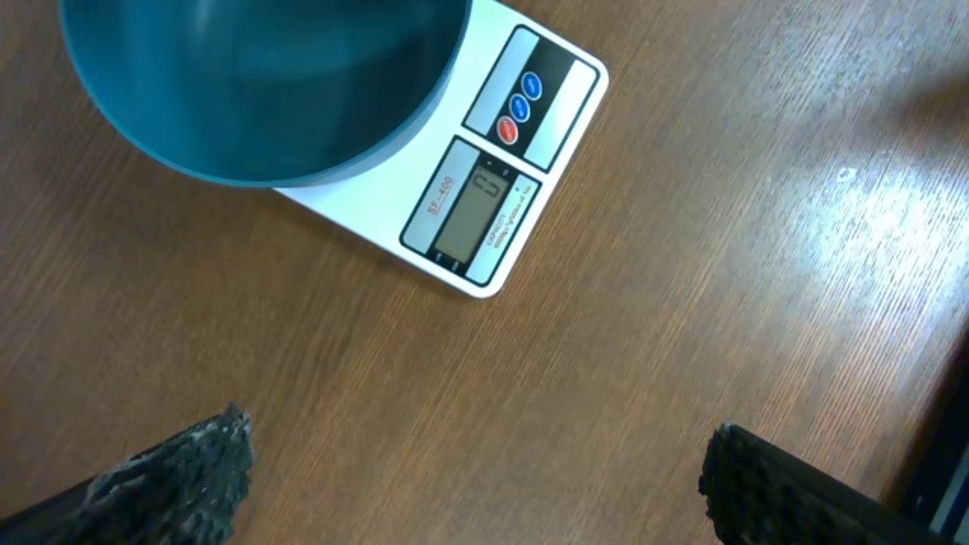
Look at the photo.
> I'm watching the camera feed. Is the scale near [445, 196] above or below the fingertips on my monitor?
Above.
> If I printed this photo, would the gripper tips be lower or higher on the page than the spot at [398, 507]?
Higher.
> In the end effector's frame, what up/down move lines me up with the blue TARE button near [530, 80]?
Up 4.8 cm.
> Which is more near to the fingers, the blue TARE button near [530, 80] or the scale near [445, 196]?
The scale.
